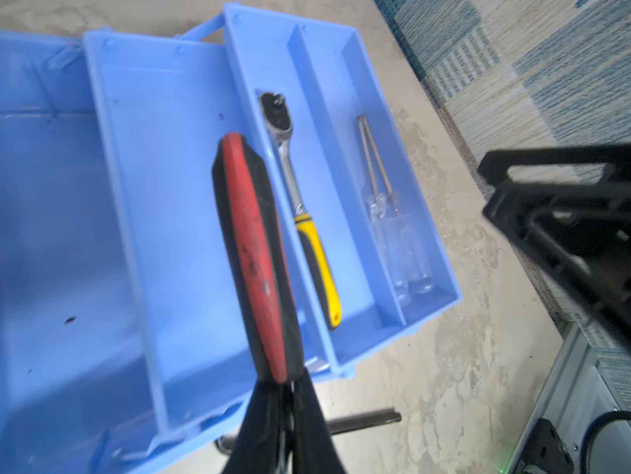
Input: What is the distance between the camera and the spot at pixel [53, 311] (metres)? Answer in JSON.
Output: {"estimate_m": 0.179}
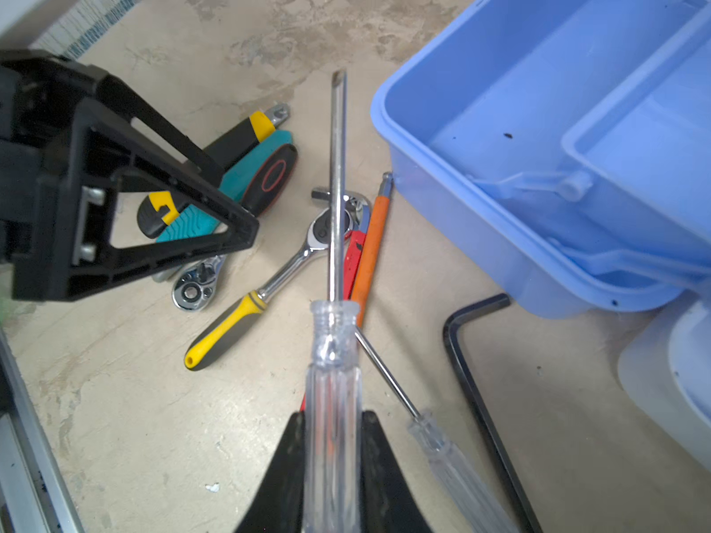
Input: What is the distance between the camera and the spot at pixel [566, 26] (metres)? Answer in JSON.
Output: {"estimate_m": 0.249}
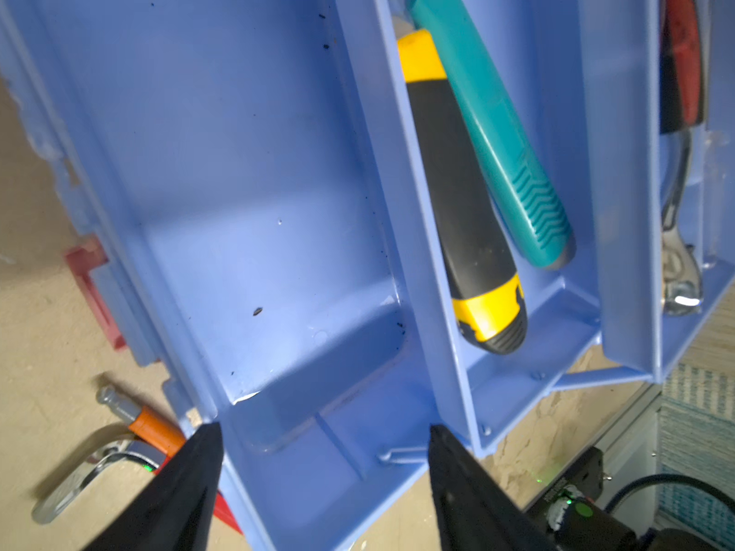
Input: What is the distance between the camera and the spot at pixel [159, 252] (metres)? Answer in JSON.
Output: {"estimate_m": 0.142}
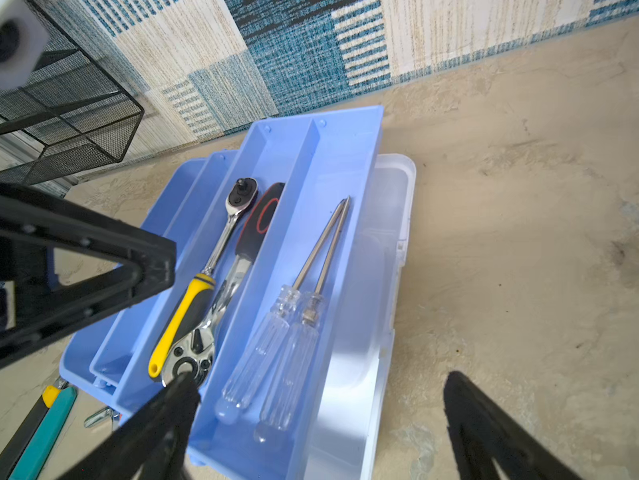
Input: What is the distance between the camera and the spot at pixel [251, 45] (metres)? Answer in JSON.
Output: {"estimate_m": 0.428}
